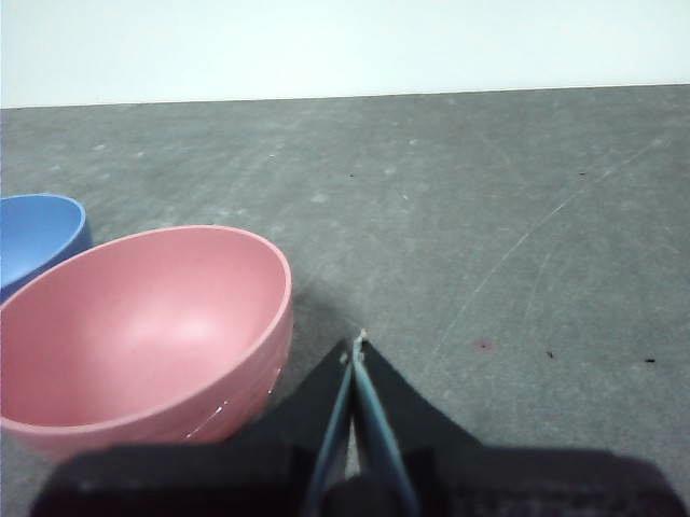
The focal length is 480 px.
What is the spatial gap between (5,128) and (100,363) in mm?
697

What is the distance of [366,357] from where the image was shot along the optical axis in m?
0.117

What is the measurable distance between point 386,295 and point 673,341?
17.2 cm

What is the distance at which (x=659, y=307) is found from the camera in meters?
0.303

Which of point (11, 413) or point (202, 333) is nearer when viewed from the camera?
point (11, 413)

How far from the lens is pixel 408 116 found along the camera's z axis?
647 mm

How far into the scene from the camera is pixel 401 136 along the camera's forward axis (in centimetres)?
59.2

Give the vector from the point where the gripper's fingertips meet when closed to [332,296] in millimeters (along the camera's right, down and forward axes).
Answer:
(-15, 2, 211)

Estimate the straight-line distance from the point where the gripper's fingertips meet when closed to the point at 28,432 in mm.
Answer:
129

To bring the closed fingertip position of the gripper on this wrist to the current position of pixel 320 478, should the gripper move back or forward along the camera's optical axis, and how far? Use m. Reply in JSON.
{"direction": "back", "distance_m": 0.053}

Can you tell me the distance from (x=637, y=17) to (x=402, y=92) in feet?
1.051

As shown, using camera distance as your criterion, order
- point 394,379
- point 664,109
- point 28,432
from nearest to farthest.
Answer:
1. point 394,379
2. point 28,432
3. point 664,109

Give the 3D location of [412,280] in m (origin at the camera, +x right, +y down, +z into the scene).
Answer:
(0.043, 0.017, 0.351)

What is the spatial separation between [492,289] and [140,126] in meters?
0.597

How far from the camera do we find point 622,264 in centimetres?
34.3

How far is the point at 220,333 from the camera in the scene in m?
0.299

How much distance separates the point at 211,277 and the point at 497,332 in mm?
179

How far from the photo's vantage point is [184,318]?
0.993 feet

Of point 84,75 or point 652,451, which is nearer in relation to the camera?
point 652,451

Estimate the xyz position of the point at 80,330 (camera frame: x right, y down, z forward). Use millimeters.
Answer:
(-154, 41, 276)

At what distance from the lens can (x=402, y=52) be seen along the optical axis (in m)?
0.710

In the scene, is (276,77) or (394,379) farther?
(276,77)

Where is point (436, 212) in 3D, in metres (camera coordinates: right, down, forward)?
(0.073, -0.039, 0.429)

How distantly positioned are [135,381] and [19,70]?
0.815 metres

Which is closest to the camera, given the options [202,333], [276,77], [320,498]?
[320,498]

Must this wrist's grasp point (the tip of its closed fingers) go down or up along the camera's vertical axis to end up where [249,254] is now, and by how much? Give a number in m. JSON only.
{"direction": "up", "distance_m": 0.027}

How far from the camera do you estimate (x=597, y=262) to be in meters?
0.347
